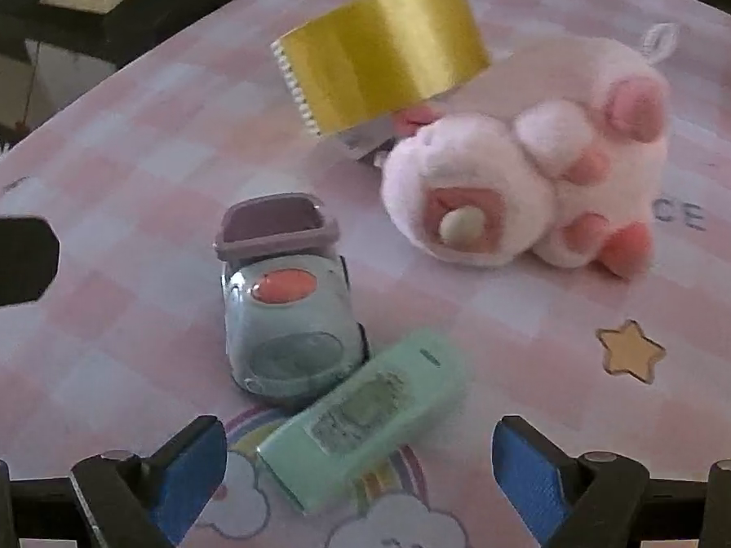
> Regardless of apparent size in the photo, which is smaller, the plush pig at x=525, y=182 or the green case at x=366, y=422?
The green case
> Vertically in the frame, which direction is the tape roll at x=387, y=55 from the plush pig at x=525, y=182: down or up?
Up
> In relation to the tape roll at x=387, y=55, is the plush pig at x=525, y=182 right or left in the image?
Right
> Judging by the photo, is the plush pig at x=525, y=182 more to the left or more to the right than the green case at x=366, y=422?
Right
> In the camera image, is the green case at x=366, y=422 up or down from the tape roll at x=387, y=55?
Down
